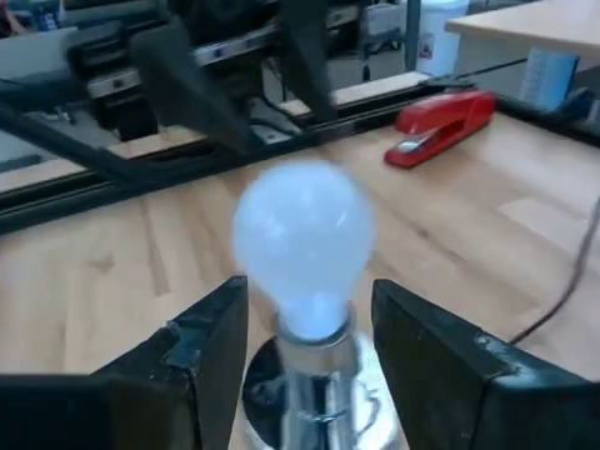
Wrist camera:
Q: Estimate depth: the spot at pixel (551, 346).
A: That's 27.2 centimetres.
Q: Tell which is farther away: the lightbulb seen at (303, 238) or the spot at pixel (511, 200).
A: The spot at pixel (511, 200) lies farther out.
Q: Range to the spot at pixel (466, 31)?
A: The spot at pixel (466, 31) sits about 103.9 centimetres away.
